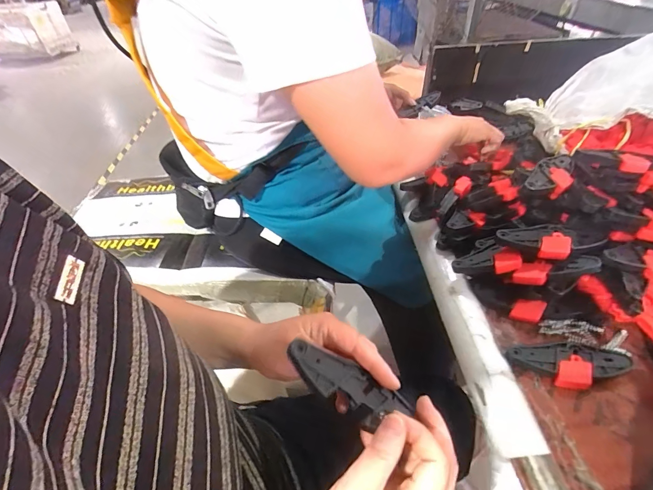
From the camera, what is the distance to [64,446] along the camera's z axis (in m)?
0.157

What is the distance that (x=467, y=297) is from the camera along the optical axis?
441 mm

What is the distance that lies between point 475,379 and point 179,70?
0.487 metres

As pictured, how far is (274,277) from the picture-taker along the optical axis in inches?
23.02

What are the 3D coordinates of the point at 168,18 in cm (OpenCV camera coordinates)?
(-16.4, -23.5, 34.8)

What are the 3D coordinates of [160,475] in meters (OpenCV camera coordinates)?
(-0.086, 0.119, 0.173)

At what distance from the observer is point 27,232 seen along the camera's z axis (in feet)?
0.606

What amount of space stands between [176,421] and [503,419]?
1.015 ft

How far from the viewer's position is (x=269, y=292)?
0.580 m

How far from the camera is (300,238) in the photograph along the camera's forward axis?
20.74 inches

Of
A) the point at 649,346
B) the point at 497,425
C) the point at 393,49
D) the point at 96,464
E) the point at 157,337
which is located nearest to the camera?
the point at 96,464

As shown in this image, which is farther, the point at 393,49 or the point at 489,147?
the point at 393,49

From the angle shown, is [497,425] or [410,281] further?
[410,281]

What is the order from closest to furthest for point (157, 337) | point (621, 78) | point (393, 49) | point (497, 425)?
1. point (157, 337)
2. point (497, 425)
3. point (621, 78)
4. point (393, 49)

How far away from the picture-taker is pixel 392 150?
16.43 inches

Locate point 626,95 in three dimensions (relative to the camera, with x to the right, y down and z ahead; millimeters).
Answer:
(453, -227, 508)

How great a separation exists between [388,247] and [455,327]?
0.196 metres

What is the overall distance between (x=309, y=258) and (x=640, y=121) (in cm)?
54.1

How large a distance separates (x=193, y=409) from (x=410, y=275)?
45.7cm

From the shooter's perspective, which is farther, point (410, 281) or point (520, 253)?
point (410, 281)

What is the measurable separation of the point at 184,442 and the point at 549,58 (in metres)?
1.087

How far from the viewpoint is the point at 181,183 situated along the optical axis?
52.4 cm

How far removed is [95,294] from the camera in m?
0.203
